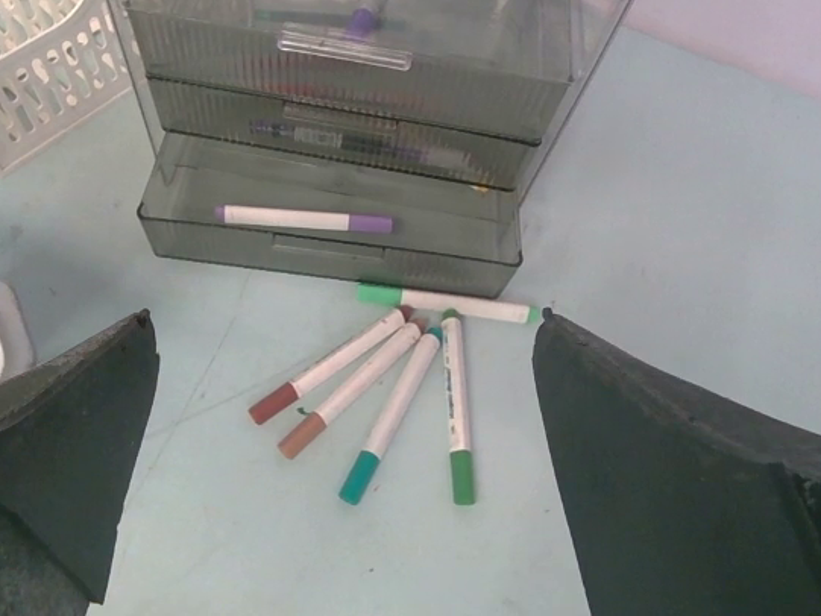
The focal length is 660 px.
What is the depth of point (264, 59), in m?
0.36
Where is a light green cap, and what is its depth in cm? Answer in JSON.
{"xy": [375, 293], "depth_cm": 44.0}
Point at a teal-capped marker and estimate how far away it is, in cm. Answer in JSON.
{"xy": [428, 343], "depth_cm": 42.2}
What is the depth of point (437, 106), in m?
0.37
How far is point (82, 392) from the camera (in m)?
0.11
